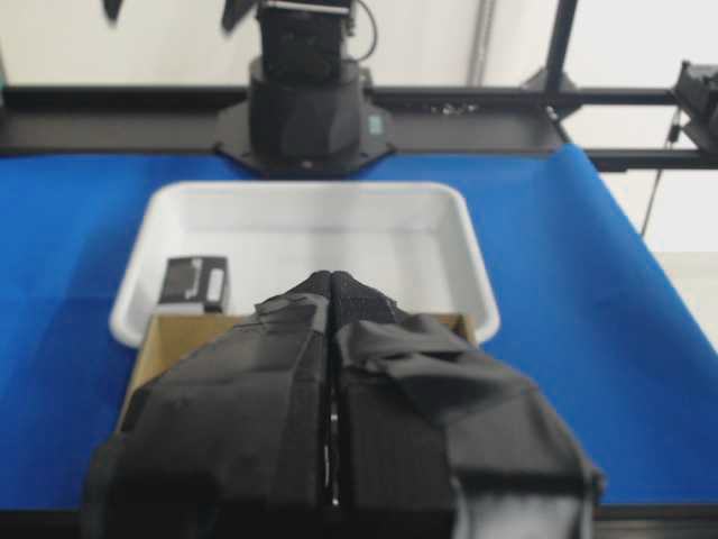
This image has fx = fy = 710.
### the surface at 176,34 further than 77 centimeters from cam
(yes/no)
Yes.

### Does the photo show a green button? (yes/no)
No.

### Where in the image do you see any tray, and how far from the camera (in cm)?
303,202, 66.6 centimeters

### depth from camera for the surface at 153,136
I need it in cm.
80.6 centimeters.

